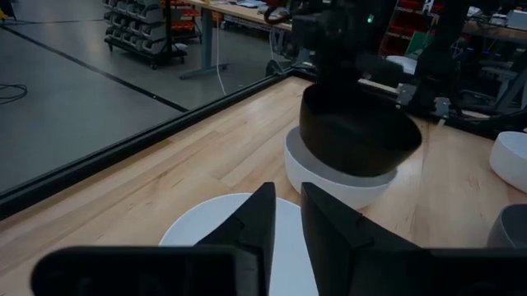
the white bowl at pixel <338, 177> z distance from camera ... 32.8 cm
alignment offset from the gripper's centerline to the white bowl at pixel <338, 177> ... Right: 7.8 cm; down: 8.7 cm
